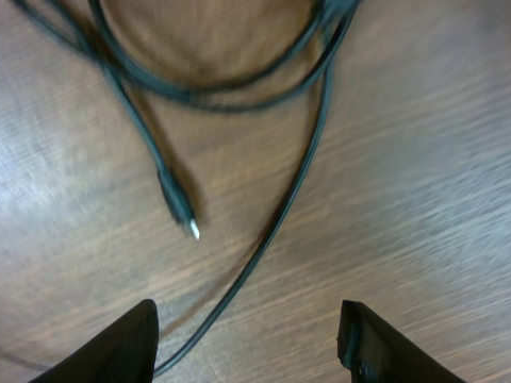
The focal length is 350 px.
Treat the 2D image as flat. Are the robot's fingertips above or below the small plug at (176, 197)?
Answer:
below
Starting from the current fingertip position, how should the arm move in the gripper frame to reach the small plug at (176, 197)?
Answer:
left: 0.030 m / up: 0.015 m / forward: 0.045 m
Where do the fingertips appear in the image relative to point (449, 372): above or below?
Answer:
above
